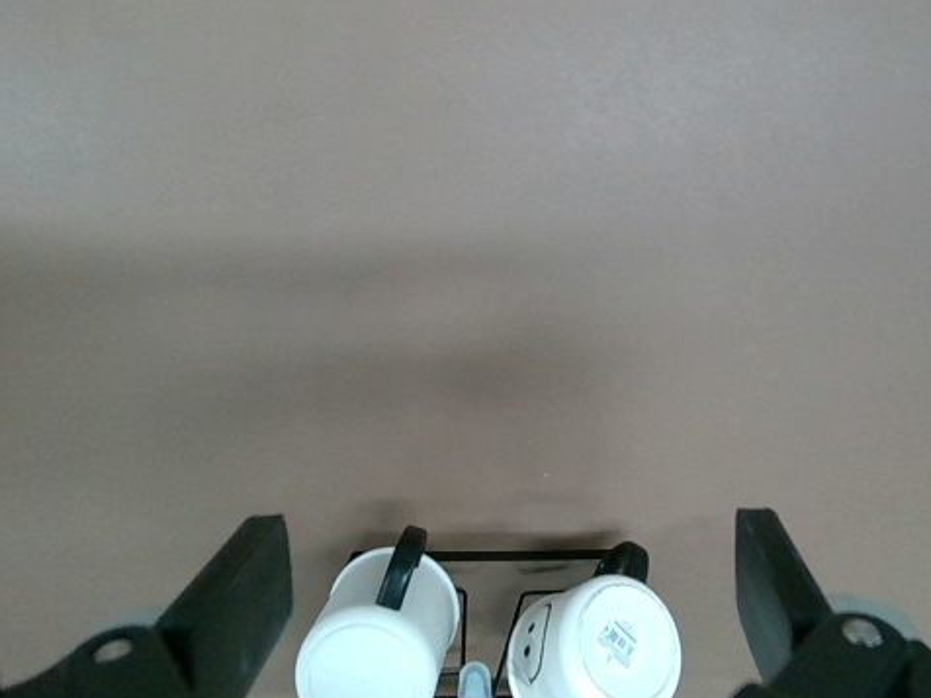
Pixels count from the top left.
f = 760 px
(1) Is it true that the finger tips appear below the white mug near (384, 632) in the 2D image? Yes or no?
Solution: No.
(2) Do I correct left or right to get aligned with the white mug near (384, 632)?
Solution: Left, that's it.
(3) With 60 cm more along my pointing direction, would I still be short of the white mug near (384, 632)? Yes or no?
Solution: no
